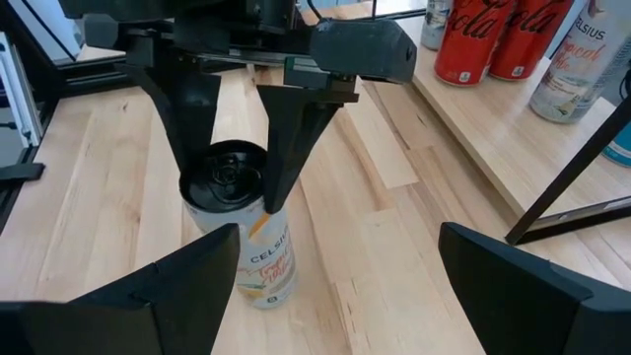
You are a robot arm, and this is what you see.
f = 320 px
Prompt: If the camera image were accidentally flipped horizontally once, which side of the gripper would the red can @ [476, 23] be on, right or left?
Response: Left

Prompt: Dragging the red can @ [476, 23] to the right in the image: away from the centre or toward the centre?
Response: Away from the centre

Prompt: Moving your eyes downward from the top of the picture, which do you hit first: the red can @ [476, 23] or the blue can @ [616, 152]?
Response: The red can

